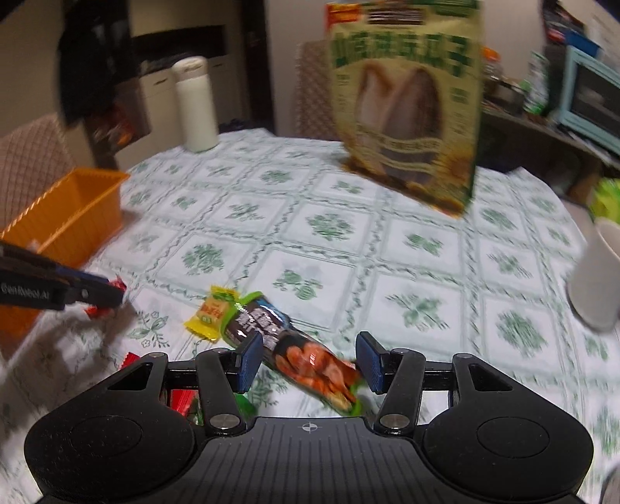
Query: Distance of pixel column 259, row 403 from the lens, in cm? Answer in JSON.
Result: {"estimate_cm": 17.1}
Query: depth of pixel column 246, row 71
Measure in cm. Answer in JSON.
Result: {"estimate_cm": 254.8}
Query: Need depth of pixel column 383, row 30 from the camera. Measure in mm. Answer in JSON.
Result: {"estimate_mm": 223}
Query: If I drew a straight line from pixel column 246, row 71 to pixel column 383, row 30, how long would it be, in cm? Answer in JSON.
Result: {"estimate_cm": 307.9}
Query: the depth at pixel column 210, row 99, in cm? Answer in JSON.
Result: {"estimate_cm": 45.0}
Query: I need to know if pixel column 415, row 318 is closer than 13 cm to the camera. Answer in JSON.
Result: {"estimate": false}
